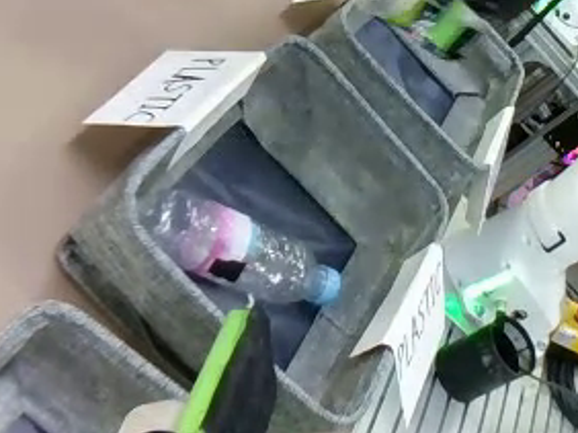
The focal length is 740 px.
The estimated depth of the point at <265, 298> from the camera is 59.2 centimeters.
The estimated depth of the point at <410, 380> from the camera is 60.8 centimeters.
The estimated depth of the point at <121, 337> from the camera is 51.0 centimeters.
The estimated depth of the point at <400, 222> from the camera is 69.7 centimeters.
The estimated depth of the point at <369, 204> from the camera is 69.7 centimeters.
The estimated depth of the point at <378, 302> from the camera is 66.0 centimeters.
